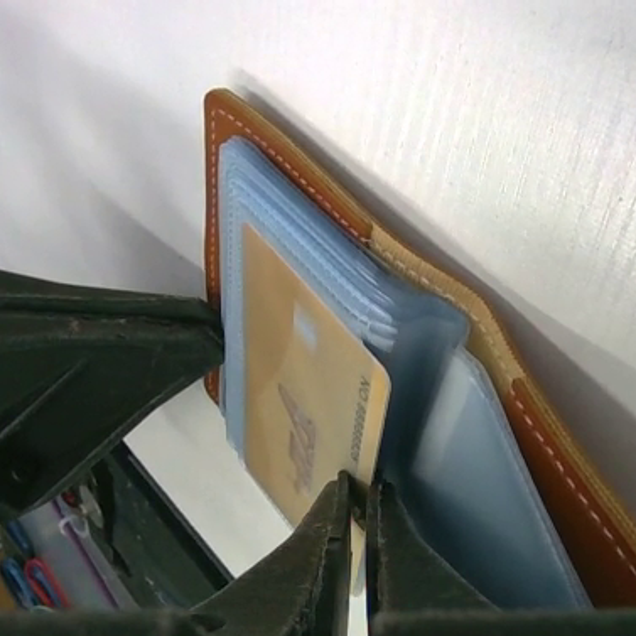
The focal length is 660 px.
If the tan-gold credit card at x=319, y=388 slid steadily rightward across the picture while the wallet at x=498, y=488 stayed put, would their side-to-side gap shrink at first?
Yes.
From the camera's view, which side of the wallet at x=498, y=488 should I push, right or left, to slide it away from the tan-gold credit card at x=319, y=388?
Left.
